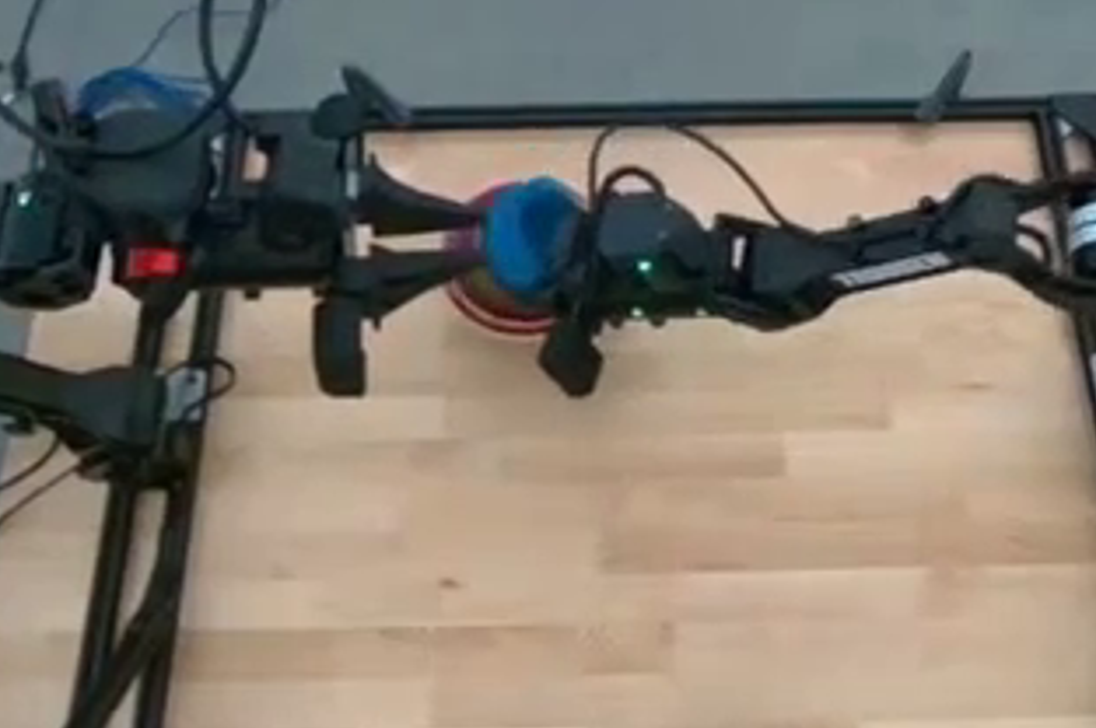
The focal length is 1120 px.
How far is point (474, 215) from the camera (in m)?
0.70
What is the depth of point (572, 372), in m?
0.91
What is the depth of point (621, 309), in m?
0.94
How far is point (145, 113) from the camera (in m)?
0.58
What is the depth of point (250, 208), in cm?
64.6
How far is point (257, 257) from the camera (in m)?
0.64
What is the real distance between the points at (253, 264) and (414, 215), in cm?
10.3
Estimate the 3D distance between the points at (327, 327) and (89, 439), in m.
0.40
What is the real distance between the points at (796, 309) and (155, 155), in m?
0.48
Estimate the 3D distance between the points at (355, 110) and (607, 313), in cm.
32.5
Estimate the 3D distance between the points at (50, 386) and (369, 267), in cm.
39.5
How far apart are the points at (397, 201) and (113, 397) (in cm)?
37.4
